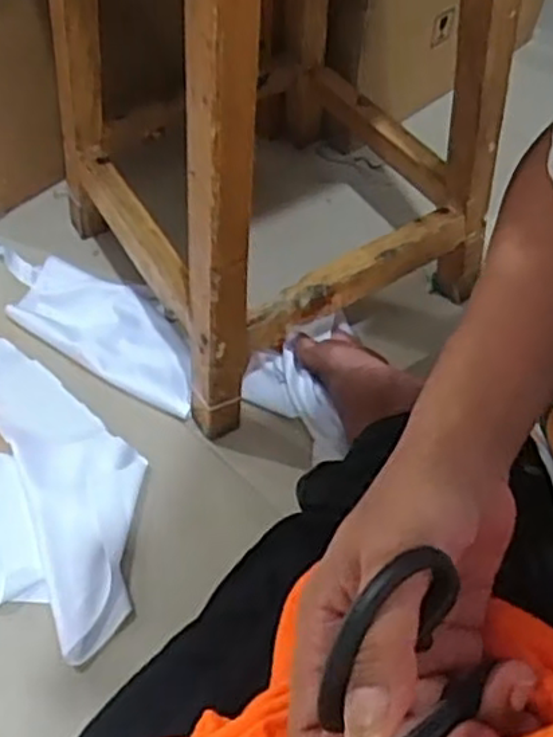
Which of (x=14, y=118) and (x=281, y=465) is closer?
(x=281, y=465)

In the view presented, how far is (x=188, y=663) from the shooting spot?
20.84 inches

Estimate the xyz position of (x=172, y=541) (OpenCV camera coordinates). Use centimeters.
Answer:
(-8.6, 14.0, 67.6)

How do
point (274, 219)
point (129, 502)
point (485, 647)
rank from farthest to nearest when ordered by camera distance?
point (274, 219)
point (129, 502)
point (485, 647)

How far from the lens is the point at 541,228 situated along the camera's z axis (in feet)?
1.42

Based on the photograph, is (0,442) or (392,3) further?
(392,3)

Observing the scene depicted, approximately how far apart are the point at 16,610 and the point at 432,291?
50.0cm

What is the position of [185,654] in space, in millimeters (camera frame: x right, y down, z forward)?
(-59, 183, 542)

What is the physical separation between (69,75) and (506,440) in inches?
19.45

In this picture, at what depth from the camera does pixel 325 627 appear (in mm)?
337

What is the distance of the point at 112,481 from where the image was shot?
0.70 metres

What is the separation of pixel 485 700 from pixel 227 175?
1.121ft

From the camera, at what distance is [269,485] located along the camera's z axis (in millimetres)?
708

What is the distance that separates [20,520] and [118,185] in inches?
11.91

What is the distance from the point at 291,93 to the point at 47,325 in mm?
383

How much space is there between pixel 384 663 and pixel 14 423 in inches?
20.47

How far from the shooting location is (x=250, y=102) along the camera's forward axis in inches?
19.19

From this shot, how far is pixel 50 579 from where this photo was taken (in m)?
0.65

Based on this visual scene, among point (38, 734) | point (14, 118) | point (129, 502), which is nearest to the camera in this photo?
point (38, 734)

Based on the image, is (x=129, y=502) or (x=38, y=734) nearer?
(x=38, y=734)

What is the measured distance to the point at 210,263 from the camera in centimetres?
57.2

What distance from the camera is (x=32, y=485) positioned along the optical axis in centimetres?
69.2

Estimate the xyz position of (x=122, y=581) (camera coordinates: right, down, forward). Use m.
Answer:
(-0.121, 0.166, 0.652)
